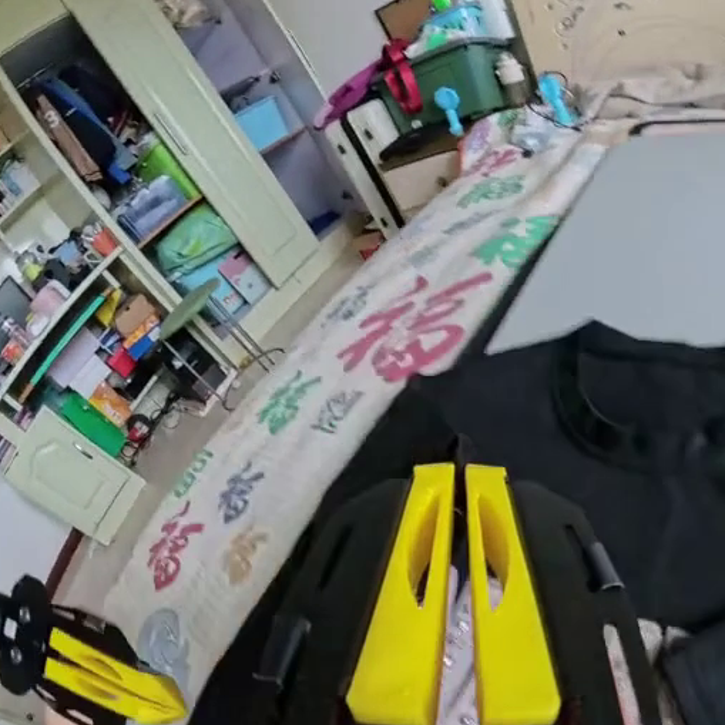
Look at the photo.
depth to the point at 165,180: 238.0 cm
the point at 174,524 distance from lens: 63.5 cm
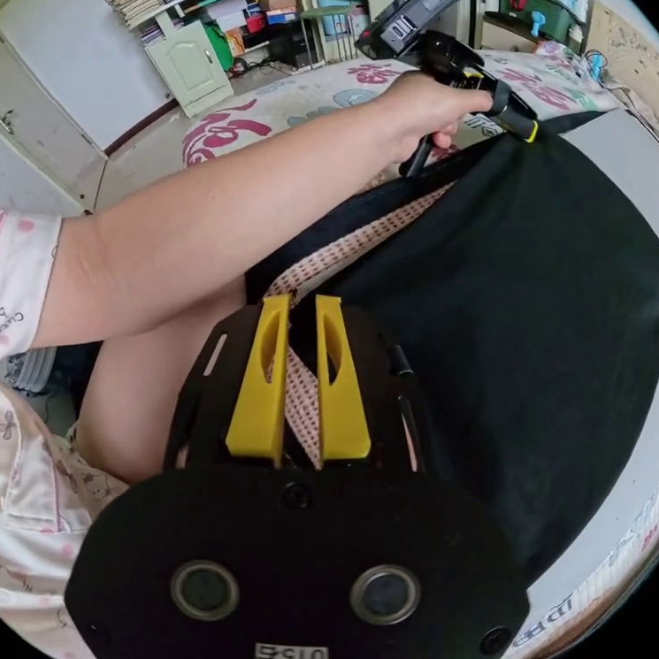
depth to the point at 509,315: 15.4 cm
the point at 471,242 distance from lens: 17.2 cm
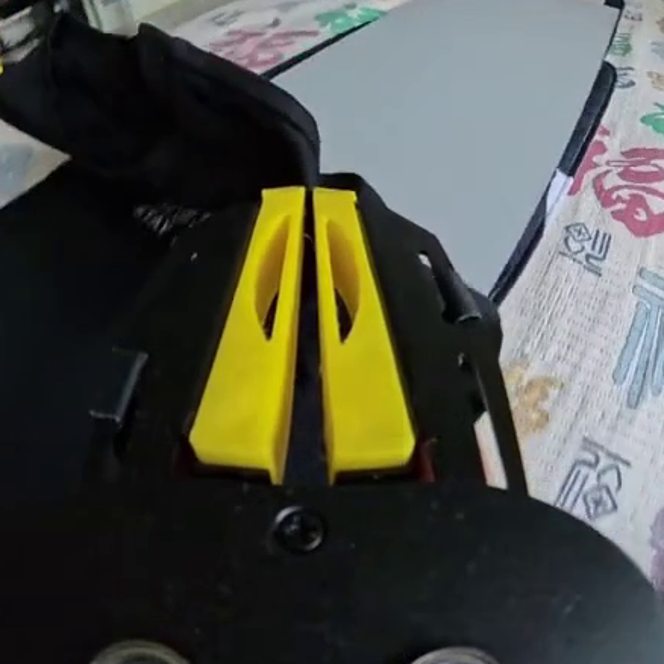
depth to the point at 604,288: 48.5 cm
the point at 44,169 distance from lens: 64.3 cm
